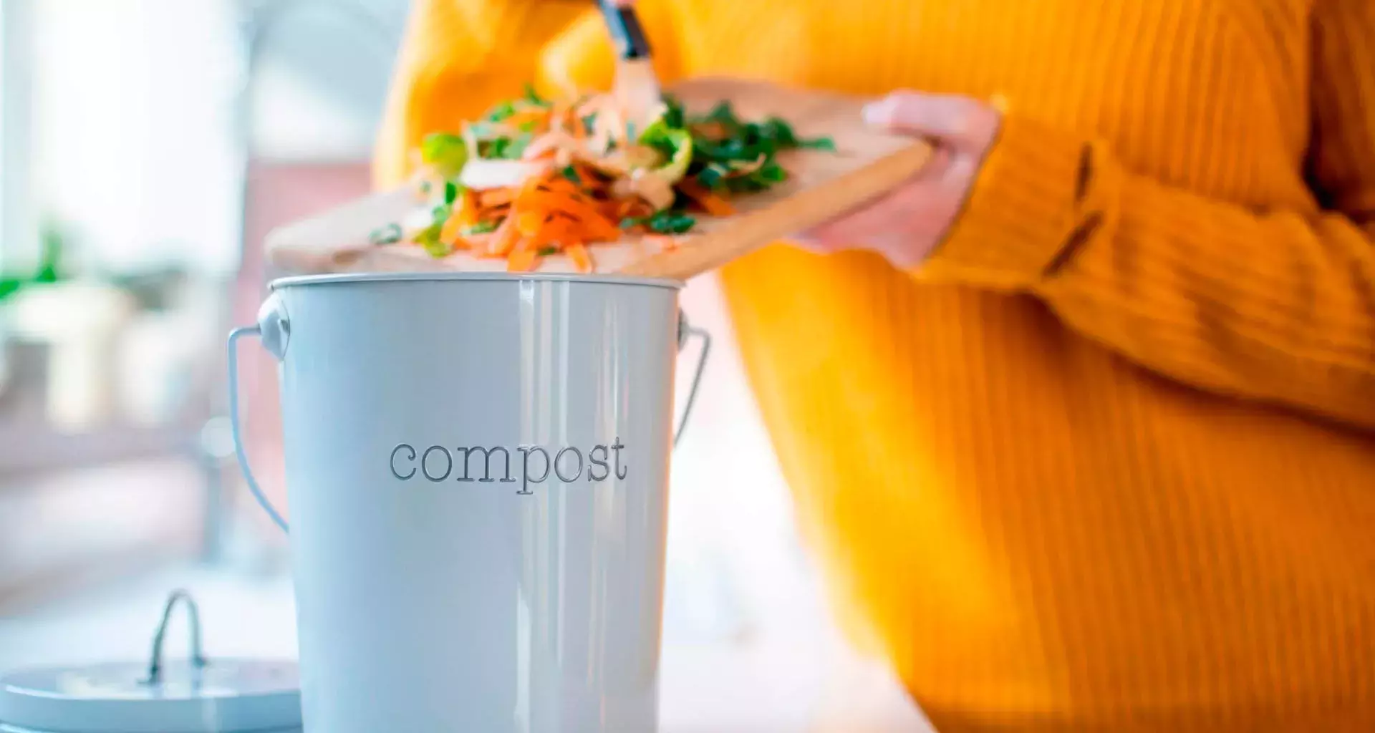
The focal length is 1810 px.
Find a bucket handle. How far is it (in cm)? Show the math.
Pixel: (281, 346)
Edges: (231, 419), (705, 362)
Size in the image = sqrt((705 - 231)^2 + (419 - 362)^2) = 477 px
Real size ≈ 21.2 cm
Distance from the camera = focal length * real size / size in the image = 1810 * 21.2 / 477 = 80.4 cm
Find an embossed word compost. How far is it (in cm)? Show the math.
Pixel: (505, 459)
Edges: (392, 462), (629, 468)
Size in the image = sqrt((629 - 392)^2 + (468 - 462)^2) = 237 px
Real size ≈ 9.5 cm
Distance from the camera = focal length * real size / size in the image = 1810 * 9.5 / 237 = 72.6 cm
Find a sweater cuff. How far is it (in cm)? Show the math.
Pixel: (1016, 210)
Edges: (964, 283), (1070, 135)
Size in the image = sqrt((1070 - 964)^2 + (283 - 135)^2) = 182 px
Real size ≈ 9.9 cm
Distance from the camera = focal length * real size / size in the image = 1810 * 9.9 / 182 = 98.5 cm
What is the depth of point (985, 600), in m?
1.120
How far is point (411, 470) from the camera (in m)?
0.725
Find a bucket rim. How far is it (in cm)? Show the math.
Pixel: (475, 275)
Edges: (276, 279), (681, 283)
Size in the image = sqrt((681 - 276)^2 + (283 - 279)^2) = 405 px
Real size ≈ 16.9 cm
Distance from the camera = focal length * real size / size in the image = 1810 * 16.9 / 405 = 75.5 cm
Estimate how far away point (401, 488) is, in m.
0.727
